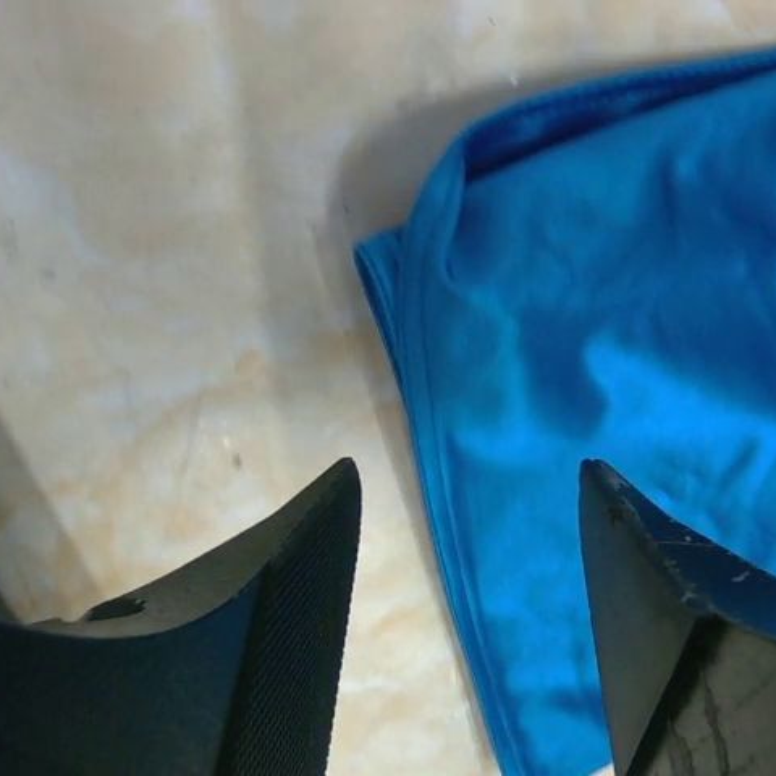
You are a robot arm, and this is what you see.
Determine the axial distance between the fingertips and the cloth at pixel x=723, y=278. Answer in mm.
69 mm

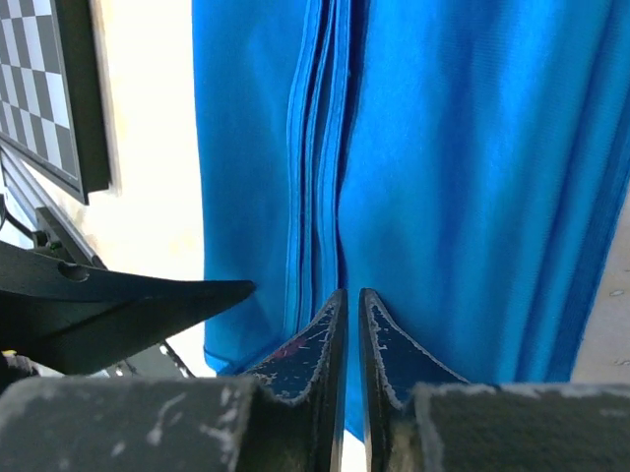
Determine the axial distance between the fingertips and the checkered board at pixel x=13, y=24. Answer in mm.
263 mm

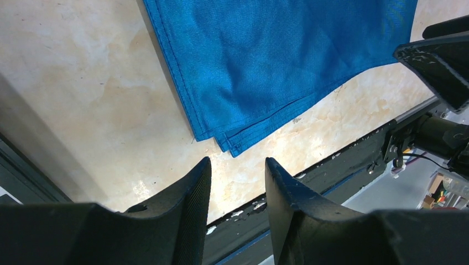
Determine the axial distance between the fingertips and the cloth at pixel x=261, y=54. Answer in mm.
81 mm

